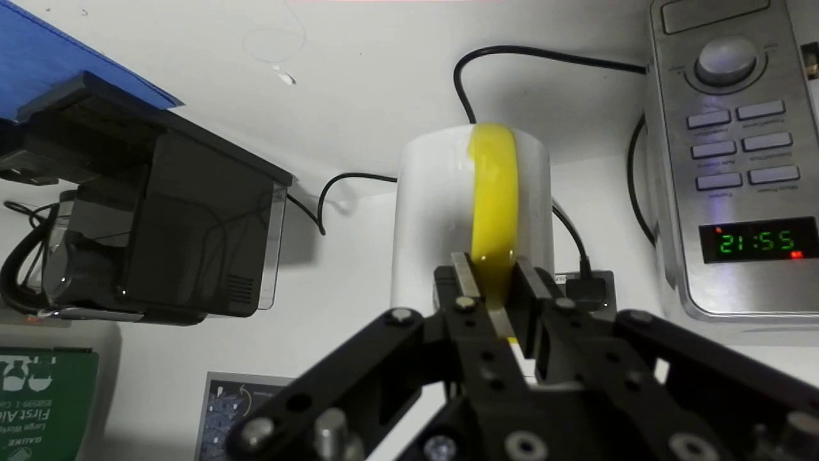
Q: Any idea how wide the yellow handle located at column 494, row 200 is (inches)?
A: I'd put it at 0.6 inches.
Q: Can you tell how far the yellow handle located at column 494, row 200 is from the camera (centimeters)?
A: About 15.9 centimeters.
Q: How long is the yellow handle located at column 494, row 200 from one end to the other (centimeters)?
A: Probably 7.2 centimeters.
